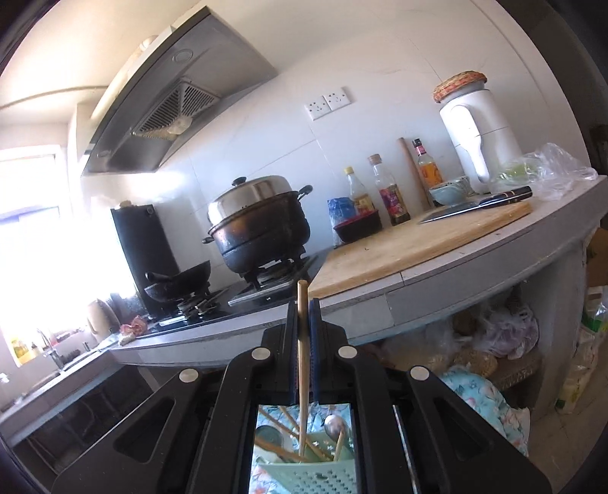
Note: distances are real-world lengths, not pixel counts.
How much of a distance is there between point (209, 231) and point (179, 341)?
30.2 cm

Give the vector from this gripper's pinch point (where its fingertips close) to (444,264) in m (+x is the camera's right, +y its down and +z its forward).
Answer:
(0.196, -0.018, 0.149)

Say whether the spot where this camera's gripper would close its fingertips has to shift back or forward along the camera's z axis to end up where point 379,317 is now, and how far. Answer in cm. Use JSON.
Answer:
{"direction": "forward", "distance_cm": 19.1}

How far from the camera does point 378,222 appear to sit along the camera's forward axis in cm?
64.7

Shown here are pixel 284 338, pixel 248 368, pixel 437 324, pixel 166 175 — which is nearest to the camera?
pixel 248 368

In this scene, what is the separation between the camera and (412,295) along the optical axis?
0.983 ft

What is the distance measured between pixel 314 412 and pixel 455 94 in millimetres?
915

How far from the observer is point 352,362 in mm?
75

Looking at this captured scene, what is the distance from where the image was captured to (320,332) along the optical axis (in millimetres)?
97

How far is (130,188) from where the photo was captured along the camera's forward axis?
1186 millimetres

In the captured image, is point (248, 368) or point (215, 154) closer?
point (248, 368)

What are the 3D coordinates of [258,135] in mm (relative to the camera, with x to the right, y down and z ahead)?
(-176, -482, 878)

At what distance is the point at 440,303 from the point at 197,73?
98.0 cm

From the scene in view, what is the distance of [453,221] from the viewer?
37.2 cm

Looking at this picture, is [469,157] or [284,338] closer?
[284,338]

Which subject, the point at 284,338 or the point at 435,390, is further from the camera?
the point at 284,338

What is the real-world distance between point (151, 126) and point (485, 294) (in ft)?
3.825

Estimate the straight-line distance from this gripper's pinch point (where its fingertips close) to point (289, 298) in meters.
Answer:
0.322

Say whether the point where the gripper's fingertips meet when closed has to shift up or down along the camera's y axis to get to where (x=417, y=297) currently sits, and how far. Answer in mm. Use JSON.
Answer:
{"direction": "down", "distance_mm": 30}

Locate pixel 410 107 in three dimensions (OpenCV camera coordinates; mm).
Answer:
(404, -530, 674)

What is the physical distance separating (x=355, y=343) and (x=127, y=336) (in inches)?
33.79

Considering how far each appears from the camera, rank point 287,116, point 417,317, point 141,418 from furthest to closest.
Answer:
point 287,116 > point 417,317 > point 141,418

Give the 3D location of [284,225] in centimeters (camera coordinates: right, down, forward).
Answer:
(-4.2, -6.1, 56.9)

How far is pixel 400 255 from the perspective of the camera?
34.5cm

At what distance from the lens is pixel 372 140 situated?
2.465ft

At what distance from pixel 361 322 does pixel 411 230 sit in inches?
9.85

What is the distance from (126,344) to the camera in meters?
0.667
